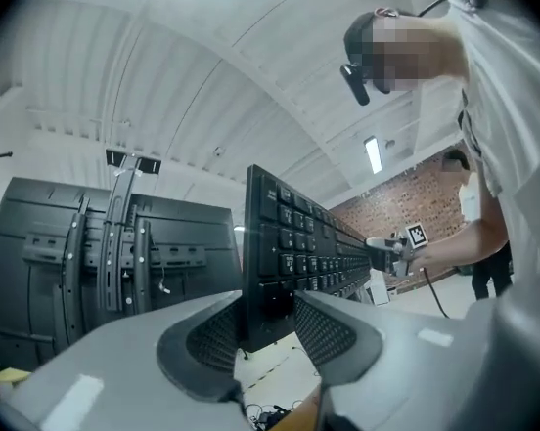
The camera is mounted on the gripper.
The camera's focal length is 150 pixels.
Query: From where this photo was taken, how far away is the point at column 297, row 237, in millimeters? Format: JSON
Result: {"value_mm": 120}
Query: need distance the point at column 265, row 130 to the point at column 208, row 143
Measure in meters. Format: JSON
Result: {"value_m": 0.782}
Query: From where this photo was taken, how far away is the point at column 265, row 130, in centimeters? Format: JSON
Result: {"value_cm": 187.5}
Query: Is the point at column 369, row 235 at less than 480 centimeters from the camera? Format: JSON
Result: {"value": true}
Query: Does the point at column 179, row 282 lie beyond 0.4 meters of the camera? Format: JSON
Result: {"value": true}
